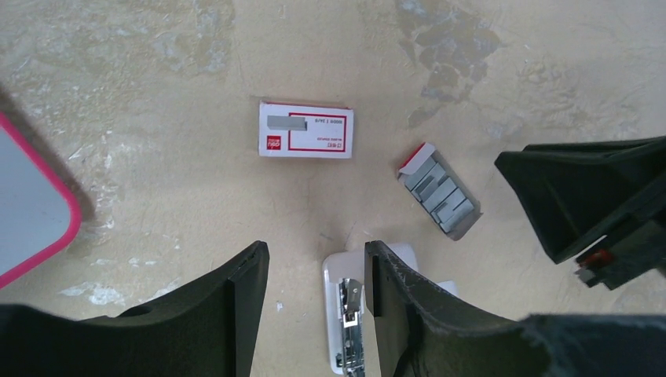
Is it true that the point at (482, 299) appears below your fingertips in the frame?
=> yes
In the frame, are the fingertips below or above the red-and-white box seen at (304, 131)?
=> below
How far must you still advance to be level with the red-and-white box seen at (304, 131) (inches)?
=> 4.5 inches
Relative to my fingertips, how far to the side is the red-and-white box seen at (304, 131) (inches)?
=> 0.6 inches to the left
